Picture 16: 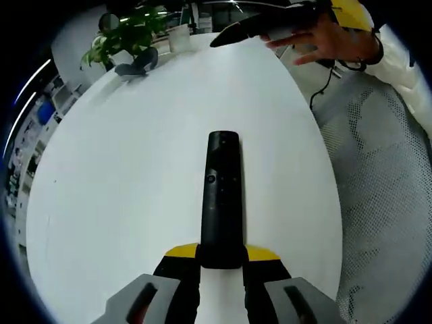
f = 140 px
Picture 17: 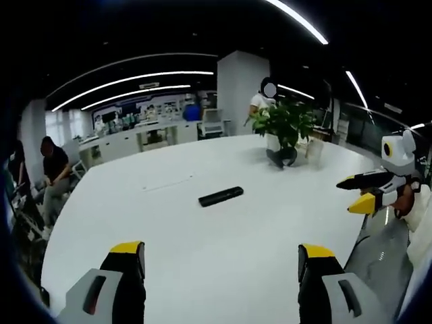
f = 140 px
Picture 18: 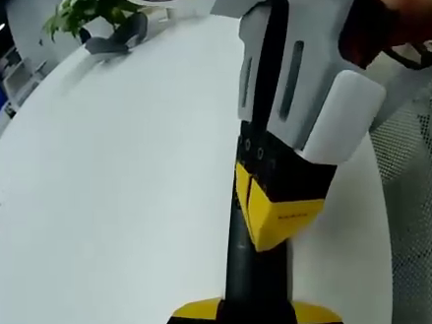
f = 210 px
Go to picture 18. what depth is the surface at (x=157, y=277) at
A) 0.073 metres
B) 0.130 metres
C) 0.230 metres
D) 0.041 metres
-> B) 0.130 metres
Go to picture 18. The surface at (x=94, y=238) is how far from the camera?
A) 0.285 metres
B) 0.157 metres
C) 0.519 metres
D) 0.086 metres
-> B) 0.157 metres
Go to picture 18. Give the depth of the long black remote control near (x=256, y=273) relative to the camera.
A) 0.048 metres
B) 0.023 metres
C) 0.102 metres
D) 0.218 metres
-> C) 0.102 metres
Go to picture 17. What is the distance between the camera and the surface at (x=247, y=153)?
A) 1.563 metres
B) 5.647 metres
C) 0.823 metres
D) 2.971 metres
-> C) 0.823 metres
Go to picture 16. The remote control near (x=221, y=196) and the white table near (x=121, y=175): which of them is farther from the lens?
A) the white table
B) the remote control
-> A) the white table
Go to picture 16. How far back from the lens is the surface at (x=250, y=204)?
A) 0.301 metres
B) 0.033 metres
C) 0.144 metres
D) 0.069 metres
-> C) 0.144 metres
